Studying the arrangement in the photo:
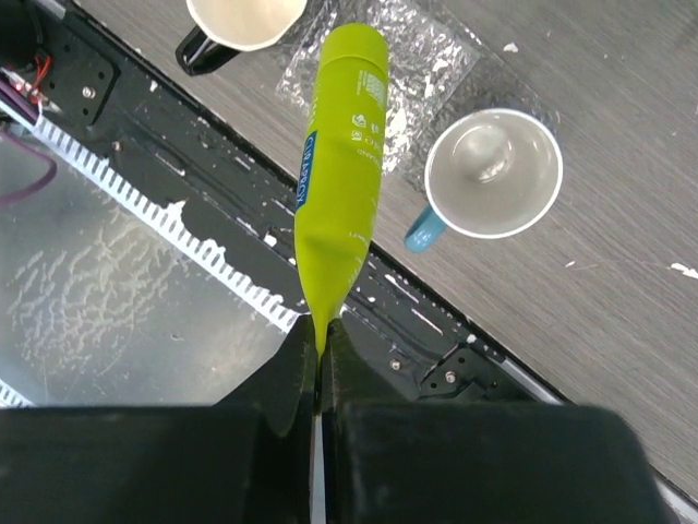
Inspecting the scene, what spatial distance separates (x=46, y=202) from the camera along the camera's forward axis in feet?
1.617

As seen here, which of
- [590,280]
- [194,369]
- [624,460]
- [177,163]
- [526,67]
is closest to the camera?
[624,460]

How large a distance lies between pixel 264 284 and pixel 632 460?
45.7 centimetres

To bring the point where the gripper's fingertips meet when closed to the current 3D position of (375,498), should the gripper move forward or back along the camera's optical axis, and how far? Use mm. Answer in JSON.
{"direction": "back", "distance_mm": 118}

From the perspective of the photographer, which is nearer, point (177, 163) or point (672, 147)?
point (672, 147)

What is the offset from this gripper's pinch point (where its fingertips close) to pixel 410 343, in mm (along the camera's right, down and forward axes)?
(70, 61, 322)

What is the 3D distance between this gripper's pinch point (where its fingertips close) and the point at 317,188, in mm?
44

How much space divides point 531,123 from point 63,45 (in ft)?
1.358

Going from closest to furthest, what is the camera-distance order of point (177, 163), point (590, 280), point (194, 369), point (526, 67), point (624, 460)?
point (624, 460) < point (526, 67) < point (590, 280) < point (177, 163) < point (194, 369)

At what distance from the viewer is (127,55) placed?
1.422ft

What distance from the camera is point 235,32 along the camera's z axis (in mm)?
293

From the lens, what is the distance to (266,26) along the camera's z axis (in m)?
0.291

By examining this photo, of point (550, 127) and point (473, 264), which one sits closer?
point (550, 127)

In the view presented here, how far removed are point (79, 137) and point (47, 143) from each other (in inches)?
1.63

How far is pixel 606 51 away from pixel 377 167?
0.292 m

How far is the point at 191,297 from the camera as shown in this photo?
0.499m

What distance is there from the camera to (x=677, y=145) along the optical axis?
1.215 feet

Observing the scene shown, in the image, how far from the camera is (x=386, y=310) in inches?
18.27

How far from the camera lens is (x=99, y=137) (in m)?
0.454

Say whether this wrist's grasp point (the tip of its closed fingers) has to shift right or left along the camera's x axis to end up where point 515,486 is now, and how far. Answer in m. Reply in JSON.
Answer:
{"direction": "right", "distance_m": 0.020}

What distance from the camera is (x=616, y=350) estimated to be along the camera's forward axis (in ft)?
1.431

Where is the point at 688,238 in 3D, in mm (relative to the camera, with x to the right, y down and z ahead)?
(275, -19, 392)

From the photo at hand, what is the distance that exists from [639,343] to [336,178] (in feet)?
1.297

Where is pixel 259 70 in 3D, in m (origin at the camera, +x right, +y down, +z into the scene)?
(-0.079, -0.166, 0.408)

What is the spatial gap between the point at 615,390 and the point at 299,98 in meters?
0.394

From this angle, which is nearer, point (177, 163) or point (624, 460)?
point (624, 460)

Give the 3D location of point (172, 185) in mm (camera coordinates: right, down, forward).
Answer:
(-173, -76, 456)
